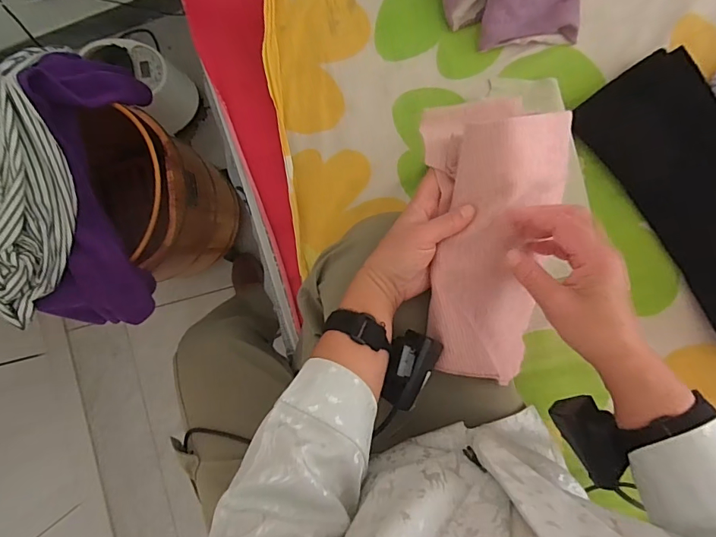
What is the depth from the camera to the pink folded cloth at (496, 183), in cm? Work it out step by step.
Opposite edges: (494, 99), (506, 383)
Actual size across the line of sight ≈ 26.3 cm
Size in the image = sqrt((506 - 494)^2 + (383 - 99)^2) = 284 px
Focal length ≈ 440 px
Depth = focal length * actual size / size in the image = 440 * 26.3 / 284 = 40.7 cm
